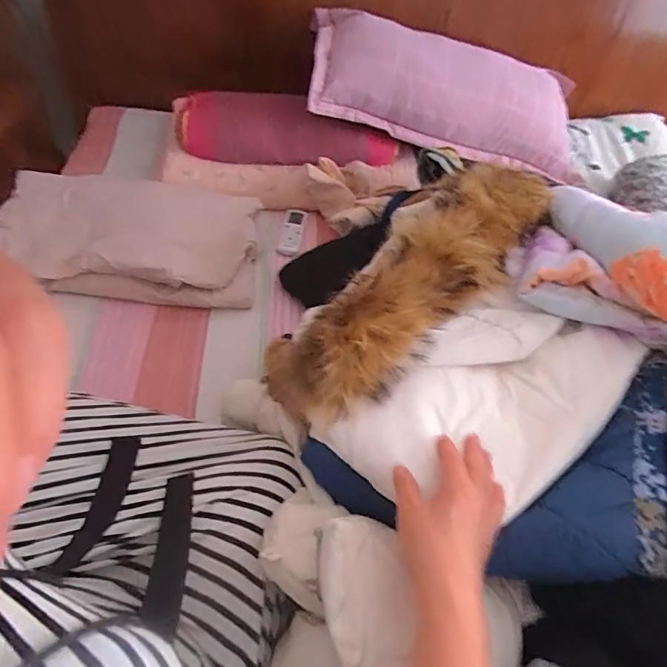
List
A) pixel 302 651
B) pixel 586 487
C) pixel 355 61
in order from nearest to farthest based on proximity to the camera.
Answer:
pixel 302 651 → pixel 586 487 → pixel 355 61

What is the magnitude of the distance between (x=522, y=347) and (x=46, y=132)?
4.295 ft

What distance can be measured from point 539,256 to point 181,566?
22.11 inches

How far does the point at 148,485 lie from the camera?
47.8 centimetres

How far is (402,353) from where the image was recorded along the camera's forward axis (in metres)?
0.501

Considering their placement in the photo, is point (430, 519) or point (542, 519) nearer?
point (430, 519)

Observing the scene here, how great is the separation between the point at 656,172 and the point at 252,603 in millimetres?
1160

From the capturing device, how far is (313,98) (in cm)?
87.5

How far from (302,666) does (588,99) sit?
1.609 m

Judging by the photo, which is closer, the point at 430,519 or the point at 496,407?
the point at 430,519

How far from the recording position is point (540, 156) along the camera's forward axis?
101.0cm

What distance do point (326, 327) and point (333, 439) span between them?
13.2 cm

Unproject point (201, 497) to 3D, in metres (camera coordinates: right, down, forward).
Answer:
(-0.142, 0.177, 0.464)

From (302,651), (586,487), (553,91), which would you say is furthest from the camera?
(553,91)

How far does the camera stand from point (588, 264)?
0.535 meters

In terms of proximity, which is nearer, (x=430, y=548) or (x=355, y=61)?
(x=430, y=548)

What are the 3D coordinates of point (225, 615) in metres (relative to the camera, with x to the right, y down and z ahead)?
(-0.104, 0.273, 0.417)

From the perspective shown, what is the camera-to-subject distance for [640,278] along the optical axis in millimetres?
478

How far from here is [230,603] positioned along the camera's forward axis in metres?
0.423

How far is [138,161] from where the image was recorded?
3.782 ft

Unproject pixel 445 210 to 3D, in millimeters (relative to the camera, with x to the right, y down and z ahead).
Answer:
(165, -180, 632)

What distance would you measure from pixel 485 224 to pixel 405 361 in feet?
0.889

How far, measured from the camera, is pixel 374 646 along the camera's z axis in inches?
13.20
